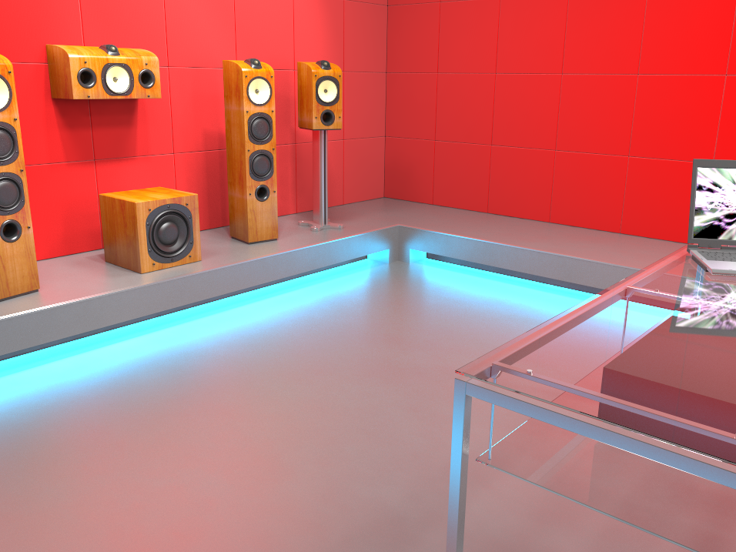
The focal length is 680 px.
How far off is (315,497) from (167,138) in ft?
8.87

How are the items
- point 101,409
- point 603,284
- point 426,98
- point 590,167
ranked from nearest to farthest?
point 101,409 → point 603,284 → point 590,167 → point 426,98

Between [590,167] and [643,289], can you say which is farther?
[590,167]

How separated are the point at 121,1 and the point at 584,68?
282cm

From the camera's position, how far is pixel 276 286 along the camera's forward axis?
13.4ft

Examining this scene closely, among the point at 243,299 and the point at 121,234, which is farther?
the point at 243,299

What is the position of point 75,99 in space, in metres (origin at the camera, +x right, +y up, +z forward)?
(-1.54, 0.93, 3.60)

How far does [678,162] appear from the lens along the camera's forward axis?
4.12 meters

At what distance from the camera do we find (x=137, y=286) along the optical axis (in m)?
3.19

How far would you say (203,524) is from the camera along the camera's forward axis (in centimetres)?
190

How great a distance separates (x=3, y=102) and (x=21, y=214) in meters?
0.47

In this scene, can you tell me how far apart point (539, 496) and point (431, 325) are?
58.6 inches

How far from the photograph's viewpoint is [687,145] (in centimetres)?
407

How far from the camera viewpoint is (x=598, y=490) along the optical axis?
1247mm

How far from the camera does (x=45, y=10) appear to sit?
11.1ft

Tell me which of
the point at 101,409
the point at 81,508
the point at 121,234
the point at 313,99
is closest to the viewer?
the point at 81,508

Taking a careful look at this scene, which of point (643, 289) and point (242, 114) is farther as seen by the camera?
point (242, 114)

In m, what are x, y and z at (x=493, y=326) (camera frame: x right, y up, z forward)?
(0.63, -0.26, 3.45)

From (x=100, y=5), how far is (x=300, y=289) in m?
1.87

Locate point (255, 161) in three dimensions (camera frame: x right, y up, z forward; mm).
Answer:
(-643, 659, 3920)

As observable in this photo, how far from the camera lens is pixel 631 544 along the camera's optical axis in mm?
1839

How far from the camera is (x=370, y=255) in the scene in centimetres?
471

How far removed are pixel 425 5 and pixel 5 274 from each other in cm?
353
